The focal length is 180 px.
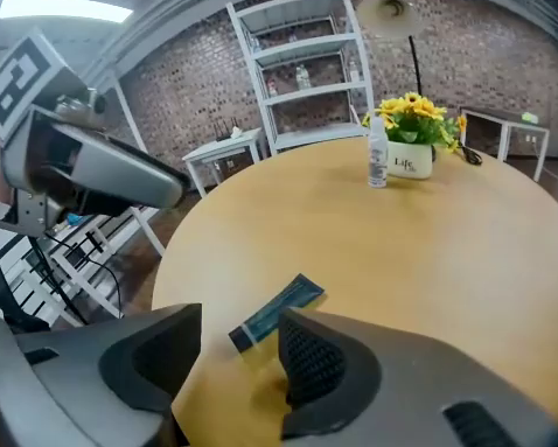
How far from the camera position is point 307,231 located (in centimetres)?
30.0

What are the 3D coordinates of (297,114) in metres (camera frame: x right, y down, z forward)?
(0.265, -1.330, 1.989)

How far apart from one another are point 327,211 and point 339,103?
2169 millimetres

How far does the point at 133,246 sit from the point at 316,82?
10.214 ft

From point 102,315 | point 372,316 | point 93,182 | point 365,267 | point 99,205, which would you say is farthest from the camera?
point 102,315

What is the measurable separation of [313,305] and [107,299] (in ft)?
6.592

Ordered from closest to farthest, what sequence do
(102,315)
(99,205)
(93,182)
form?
(93,182) → (99,205) → (102,315)

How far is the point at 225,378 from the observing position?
136 millimetres

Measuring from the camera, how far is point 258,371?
14.1 cm

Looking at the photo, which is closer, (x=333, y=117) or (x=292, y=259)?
(x=292, y=259)

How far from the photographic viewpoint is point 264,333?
16.1 cm

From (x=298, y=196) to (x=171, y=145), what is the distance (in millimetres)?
2854

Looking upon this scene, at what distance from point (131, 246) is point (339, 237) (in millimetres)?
2588

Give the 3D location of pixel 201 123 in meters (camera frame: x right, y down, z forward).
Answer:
(-1.051, -1.441, 2.110)

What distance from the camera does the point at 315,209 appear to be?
1.142 ft

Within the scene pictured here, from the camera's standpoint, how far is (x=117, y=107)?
1841 millimetres

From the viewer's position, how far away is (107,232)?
1.918m

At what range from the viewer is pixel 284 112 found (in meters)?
1.984

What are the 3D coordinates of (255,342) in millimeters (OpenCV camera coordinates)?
(-19, 119, 156)

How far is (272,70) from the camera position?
167.7cm

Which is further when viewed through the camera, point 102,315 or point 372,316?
point 102,315

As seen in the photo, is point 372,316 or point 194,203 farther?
point 194,203

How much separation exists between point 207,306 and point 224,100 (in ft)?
8.157
